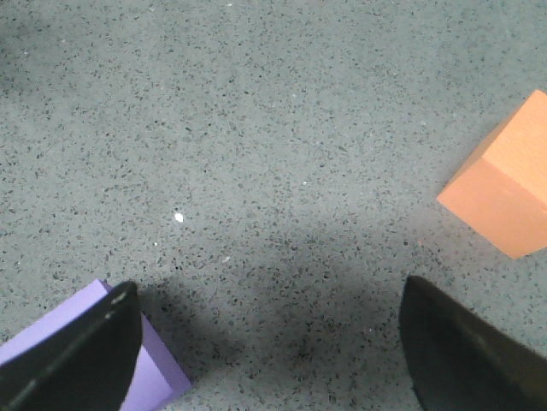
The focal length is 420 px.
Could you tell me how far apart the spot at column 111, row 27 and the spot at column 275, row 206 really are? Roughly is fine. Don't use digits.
Eighteen centimetres

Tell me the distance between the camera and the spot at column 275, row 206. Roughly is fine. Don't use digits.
Twenty-seven centimetres

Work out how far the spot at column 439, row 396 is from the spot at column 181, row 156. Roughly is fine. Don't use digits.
Twenty-two centimetres

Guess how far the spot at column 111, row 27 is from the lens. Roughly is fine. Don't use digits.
Thirty-one centimetres

